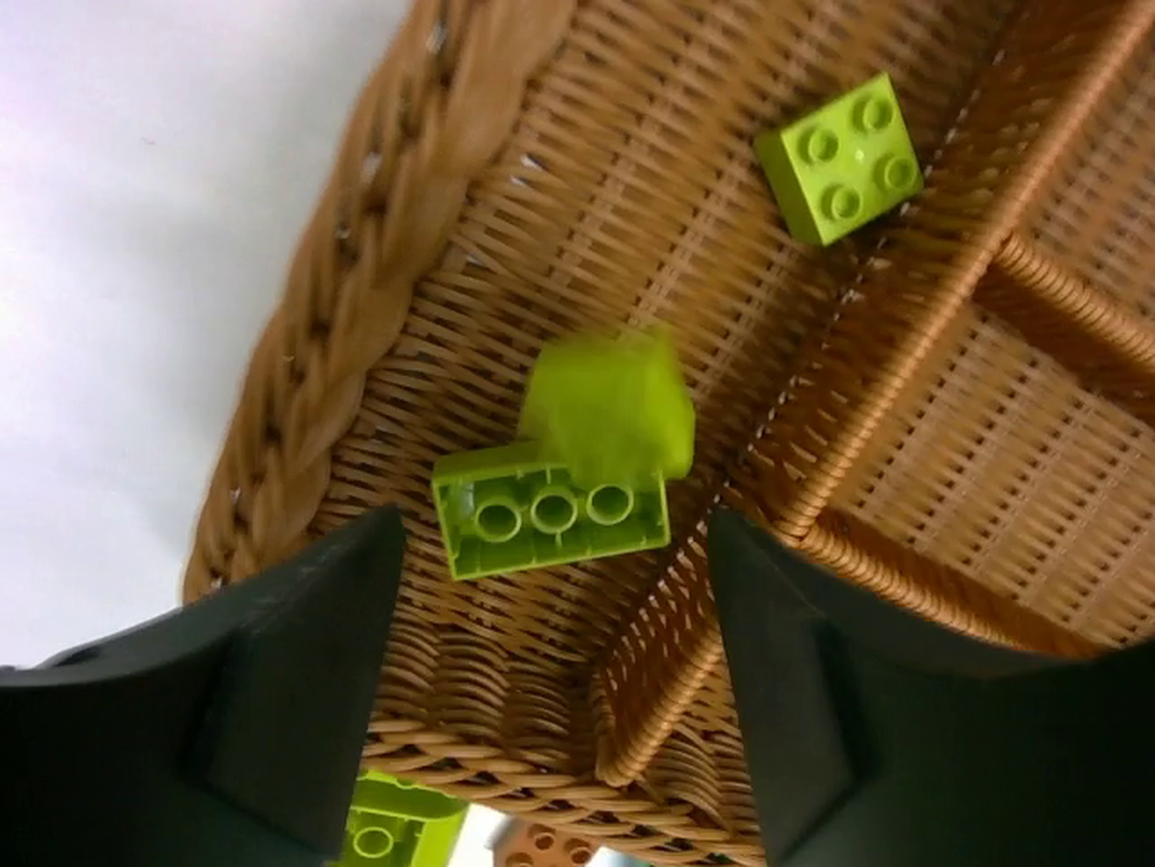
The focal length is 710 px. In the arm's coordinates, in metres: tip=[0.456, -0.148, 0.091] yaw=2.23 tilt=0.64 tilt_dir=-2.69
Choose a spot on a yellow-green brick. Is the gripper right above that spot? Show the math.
Yellow-green brick: at (840, 167)
Where the gripper would land: (532, 461)
Offset right in the picture: about 0.081 m
Offset up in the picture: about 0.077 m
Picture right, in the arm's axes = (cos(yaw), sin(yaw)) = (cos(2.23), sin(2.23)) = (-0.612, 0.790)
Picture up, in the arm's axes = (-sin(yaw), cos(yaw)) = (-0.790, -0.612)
Move = offset right * picture right + offset up * picture up = 0.081 * (-0.612, 0.790) + 0.077 * (-0.790, -0.612) = (-0.110, 0.017) m
New position = tip + move = (0.456, -0.148) + (-0.110, 0.017) = (0.346, -0.131) m
Length of the move = sqrt((-0.110)^2 + 0.017^2) = 0.111 m
Lined up (within 0.02 m)? 0.111 >= 0.02, so no
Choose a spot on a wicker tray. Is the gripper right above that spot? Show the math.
Wicker tray: at (863, 419)
Where the gripper would land: (532, 461)
Offset right in the picture: about 0.077 m
Offset up in the picture: about 0.016 m
Picture right, in the arm's axes = (cos(yaw), sin(yaw)) = (cos(2.23), sin(2.23)) = (-0.612, 0.790)
Picture up, in the arm's axes = (-sin(yaw), cos(yaw)) = (-0.790, -0.612)
Move = offset right * picture right + offset up * picture up = 0.077 * (-0.612, 0.790) + 0.016 * (-0.790, -0.612) = (-0.060, 0.051) m
New position = tip + move = (0.456, -0.148) + (-0.060, 0.051) = (0.396, -0.097) m
Length of the move = sqrt((-0.060)^2 + 0.051^2) = 0.079 m
Lined up (within 0.02 m)? 0.079 >= 0.02, so no
